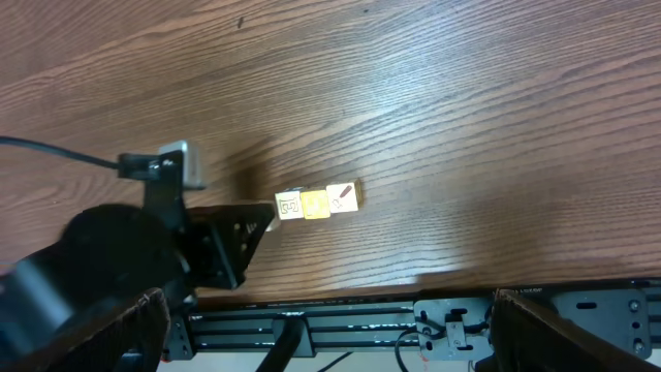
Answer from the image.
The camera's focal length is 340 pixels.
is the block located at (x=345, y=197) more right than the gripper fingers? yes
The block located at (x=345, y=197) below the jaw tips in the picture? no
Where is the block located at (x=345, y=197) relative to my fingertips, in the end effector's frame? right: 17 millimeters, down: 87 millimeters, forward: 240 millimeters
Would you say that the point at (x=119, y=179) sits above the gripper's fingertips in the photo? yes
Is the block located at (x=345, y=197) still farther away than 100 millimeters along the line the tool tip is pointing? yes
